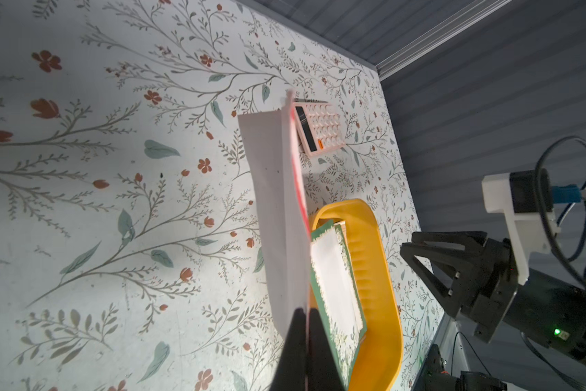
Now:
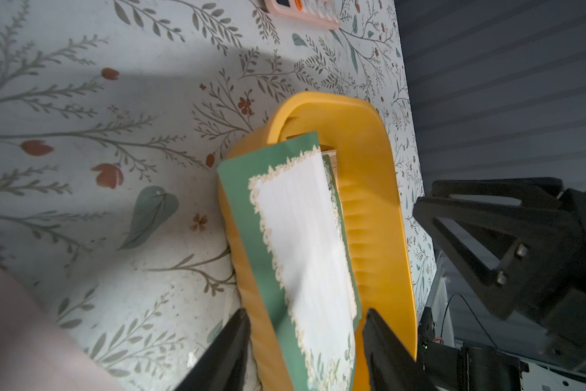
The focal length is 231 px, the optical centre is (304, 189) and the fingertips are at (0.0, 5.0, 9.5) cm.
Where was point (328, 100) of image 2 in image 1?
[339, 204]
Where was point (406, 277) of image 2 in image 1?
[391, 298]
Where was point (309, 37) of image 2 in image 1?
[327, 156]
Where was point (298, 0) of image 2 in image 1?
[321, 145]
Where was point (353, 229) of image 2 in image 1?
[359, 270]
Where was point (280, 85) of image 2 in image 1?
[312, 188]
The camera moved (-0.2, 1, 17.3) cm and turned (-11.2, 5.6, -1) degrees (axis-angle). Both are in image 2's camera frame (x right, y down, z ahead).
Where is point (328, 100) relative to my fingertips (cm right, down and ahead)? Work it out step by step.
In image 1: (339, 204)
Lens distortion: small, but non-square pixels can throw off triangulation
Depth ≈ 13.9 cm
Right of the camera ≈ 1.4 cm
Down from the camera ≈ -5.0 cm
From the fingertips = (right, down, depth) - fingertips = (1.4, -5.0, 13.9) - (0.0, 5.0, 9.5) = (1.4, -10.0, 4.4) cm
Would the fingertips close on that exact spot? no
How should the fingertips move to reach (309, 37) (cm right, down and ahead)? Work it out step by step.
In image 1: (327, 156)
Lens distortion: small, but non-square pixels can throw off triangulation
Depth ≈ 24.1 cm
Right of the camera ≈ 0.5 cm
Down from the camera ≈ -14.8 cm
From the fingertips = (right, down, depth) - fingertips = (0.5, -14.8, 24.1) - (0.0, 5.0, 9.5) = (0.5, -19.8, 14.6) cm
Would the fingertips close on that exact spot? no
